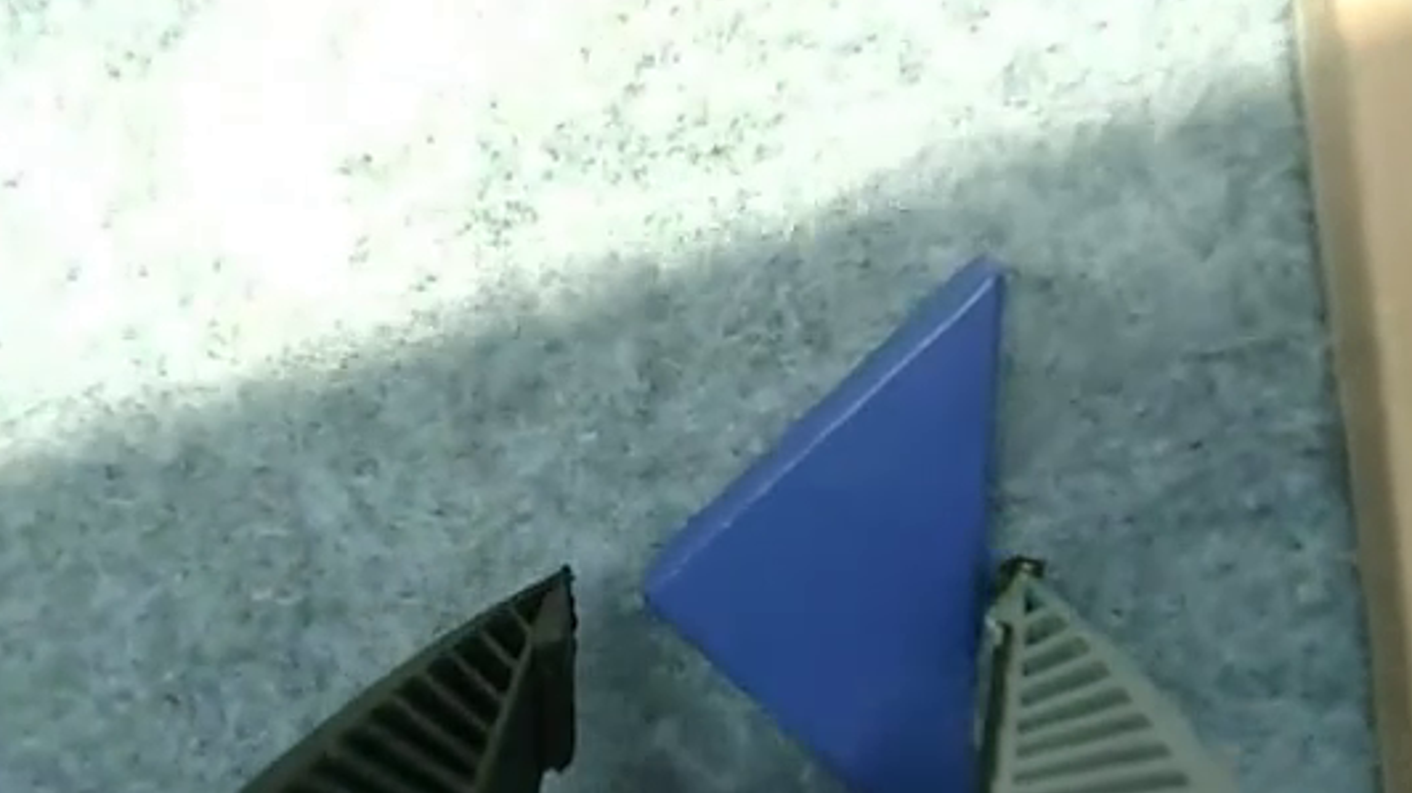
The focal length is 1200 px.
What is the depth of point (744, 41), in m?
0.11
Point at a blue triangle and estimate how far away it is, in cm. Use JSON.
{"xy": [832, 579], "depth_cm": 12.0}
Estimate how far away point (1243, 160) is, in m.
0.11
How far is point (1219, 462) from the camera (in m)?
0.12
